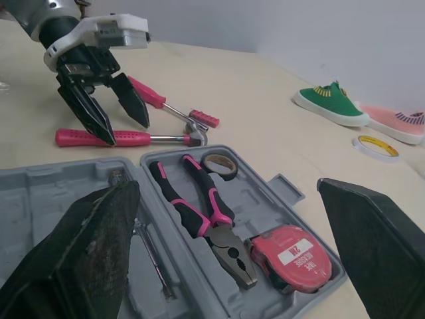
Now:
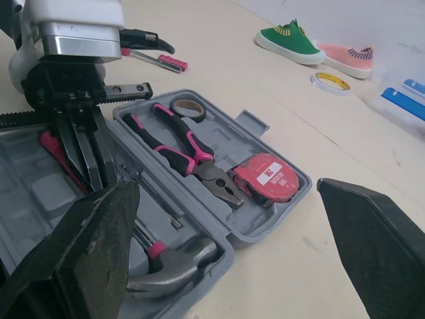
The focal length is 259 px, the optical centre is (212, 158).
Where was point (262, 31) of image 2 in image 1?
[301, 91]
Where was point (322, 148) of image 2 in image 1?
hidden
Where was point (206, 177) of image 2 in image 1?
[218, 242]
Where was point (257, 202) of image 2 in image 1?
[274, 285]
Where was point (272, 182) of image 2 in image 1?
[297, 263]
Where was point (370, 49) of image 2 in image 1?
[422, 114]
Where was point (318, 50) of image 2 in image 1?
[361, 113]
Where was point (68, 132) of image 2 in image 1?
moved
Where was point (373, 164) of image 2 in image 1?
out of view
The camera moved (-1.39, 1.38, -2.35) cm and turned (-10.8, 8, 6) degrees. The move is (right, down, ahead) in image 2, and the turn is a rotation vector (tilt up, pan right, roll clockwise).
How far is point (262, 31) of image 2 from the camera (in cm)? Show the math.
Match in image 1: (301, 91)
Lens distortion: small
With the camera's turn undone = (301, 91) rotated by (10.8, -8, -6) degrees = (257, 32)
Shift in x = 257 - 262 = -5 px, too small to triangulate
Estimated depth: about 63.3 cm
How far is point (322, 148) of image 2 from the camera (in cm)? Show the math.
Match in image 1: hidden, so can't triangulate
Estimated depth: about 36.8 cm
